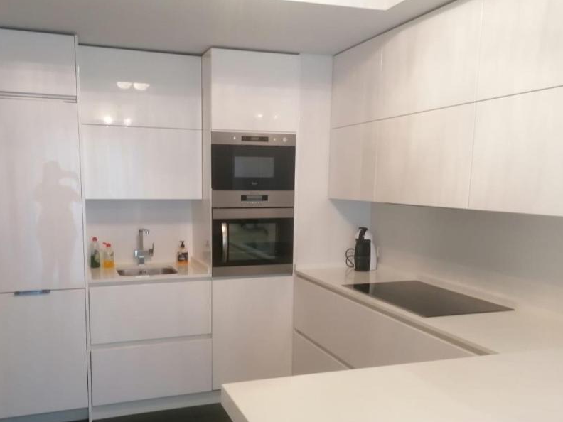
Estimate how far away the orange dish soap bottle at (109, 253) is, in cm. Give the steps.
Edges: (108, 242), (108, 268)
Real size ≈ 18.6 cm
Size in the image = 268 − 242 = 26 px
Focal length ≈ 500 px
Distance from the camera = focal length × real size ÷ size in the image = 500 × 18.6 ÷ 26 = 357.7 cm
